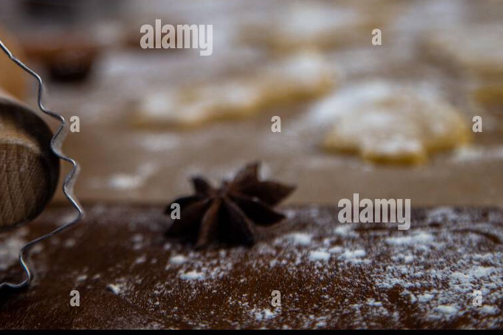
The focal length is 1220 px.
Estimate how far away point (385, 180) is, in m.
0.332
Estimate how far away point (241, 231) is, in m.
0.302
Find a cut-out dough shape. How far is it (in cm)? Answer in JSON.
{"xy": [239, 92], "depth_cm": 39.7}
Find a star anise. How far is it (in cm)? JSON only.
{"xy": [229, 209], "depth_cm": 30.9}
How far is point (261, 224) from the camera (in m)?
0.310
